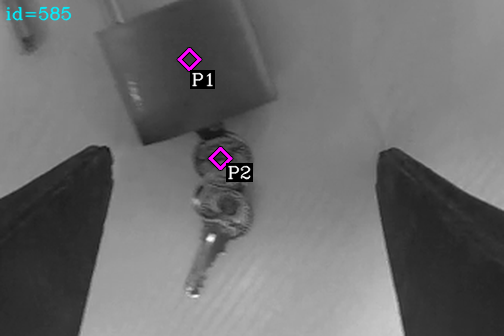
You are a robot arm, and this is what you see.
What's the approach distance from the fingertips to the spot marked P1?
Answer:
11 mm
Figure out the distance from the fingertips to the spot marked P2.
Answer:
6 mm
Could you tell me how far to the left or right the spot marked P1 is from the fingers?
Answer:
12 mm to the left
